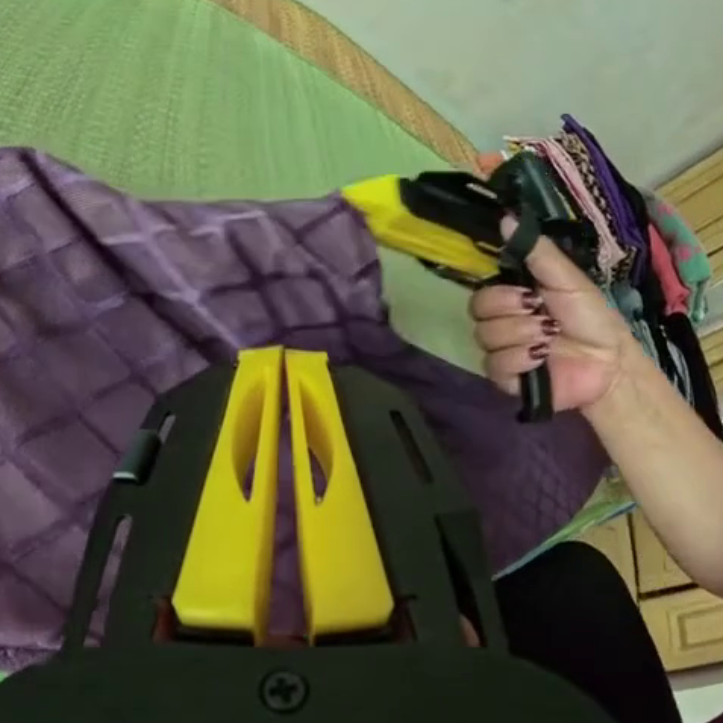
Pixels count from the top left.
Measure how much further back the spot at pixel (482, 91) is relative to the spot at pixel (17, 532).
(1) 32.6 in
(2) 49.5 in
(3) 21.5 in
(2) 49.5 in

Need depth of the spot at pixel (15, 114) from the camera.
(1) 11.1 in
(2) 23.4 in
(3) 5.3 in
(1) 11.1 in

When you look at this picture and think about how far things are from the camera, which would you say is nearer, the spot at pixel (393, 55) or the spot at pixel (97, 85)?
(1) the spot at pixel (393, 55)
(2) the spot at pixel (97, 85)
(2) the spot at pixel (97, 85)

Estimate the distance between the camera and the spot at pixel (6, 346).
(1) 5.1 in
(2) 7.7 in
(2) 7.7 in

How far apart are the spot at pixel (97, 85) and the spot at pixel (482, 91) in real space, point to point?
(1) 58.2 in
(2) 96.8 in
(1) 58.2 in

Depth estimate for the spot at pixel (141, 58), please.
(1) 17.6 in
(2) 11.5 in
(1) 17.6 in

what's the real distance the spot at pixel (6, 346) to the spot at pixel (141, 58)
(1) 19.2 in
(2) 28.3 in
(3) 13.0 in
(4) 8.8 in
(1) 19.2 in

